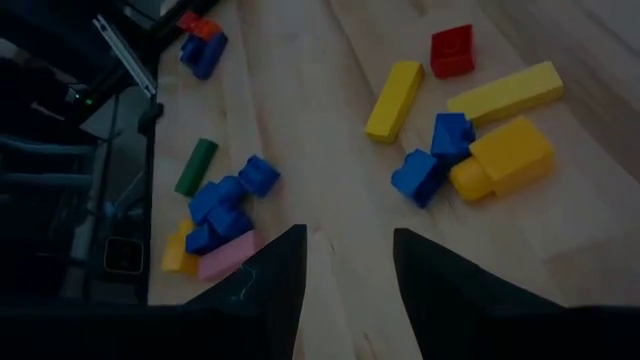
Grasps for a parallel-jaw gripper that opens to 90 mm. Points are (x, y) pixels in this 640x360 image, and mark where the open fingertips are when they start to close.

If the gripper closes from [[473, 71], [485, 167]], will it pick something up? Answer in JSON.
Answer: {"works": false, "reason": "finger_hits_object"}

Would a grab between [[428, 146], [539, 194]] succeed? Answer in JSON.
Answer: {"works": true}

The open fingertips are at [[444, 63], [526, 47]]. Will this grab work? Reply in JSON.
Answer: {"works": false, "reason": "finger_hits_object"}

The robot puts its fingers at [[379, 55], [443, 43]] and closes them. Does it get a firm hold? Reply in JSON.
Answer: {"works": false, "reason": "finger_hits_object"}

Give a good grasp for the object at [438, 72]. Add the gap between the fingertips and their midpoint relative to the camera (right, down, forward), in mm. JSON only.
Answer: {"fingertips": [[423, 65], [490, 50]], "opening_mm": 54, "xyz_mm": [112, -104, 274]}

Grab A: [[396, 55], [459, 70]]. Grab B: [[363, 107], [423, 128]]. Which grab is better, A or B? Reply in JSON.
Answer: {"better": "B", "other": "slips"}

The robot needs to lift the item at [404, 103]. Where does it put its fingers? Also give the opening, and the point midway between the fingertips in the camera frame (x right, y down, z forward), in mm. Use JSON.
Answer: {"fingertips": [[371, 108], [425, 100]], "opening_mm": 51, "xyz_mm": [66, -68, 290]}

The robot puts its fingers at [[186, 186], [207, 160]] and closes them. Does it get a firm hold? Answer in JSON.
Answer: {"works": false, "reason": "too_narrow"}

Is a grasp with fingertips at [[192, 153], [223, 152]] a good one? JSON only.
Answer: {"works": true}

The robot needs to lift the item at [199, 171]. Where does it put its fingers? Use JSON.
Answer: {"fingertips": [[180, 198], [216, 138]]}

